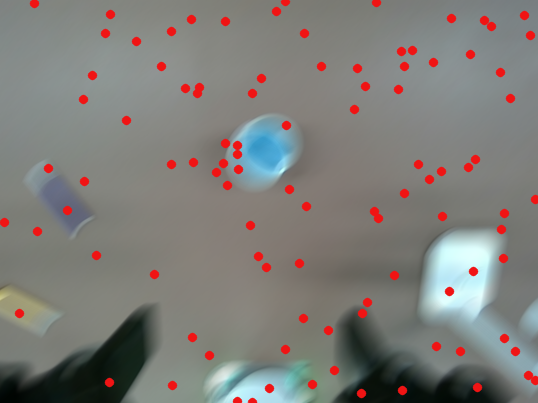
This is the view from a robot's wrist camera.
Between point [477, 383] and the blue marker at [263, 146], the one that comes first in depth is point [477, 383].
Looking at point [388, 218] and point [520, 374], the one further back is point [520, 374].
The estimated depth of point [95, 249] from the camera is 62.8 cm.
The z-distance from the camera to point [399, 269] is 64.2 cm.
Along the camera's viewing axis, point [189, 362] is 69.7 cm out.
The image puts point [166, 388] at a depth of 71.5 cm.
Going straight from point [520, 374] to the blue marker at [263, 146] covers 75.3 cm.
